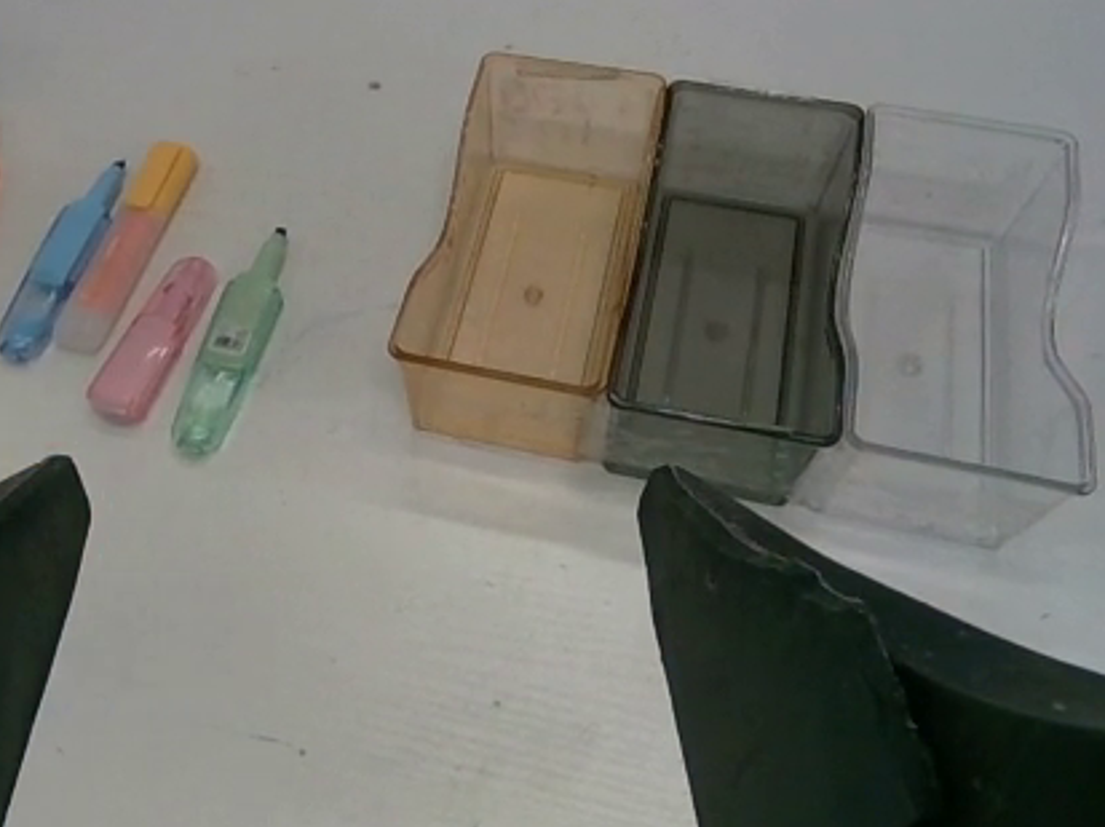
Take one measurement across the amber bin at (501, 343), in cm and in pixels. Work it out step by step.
Physical span ~ 16.7 cm
Opposite edges: (479, 440), (569, 65)
Apparent span = sqrt((569 - 479)**2 + (440 - 65)**2) = 386 px
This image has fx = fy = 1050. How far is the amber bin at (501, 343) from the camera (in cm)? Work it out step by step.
Distance from the camera = focal length * physical span / apparent span = 1050 * 16.7 / 386 = 45.4 cm
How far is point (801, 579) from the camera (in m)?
0.102
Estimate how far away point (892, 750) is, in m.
0.077
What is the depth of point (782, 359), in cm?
44.8
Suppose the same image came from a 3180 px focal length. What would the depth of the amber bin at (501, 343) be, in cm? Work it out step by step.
Distance from the camera = focal length * physical span / apparent span = 3180 * 16.7 / 386 = 137.6 cm
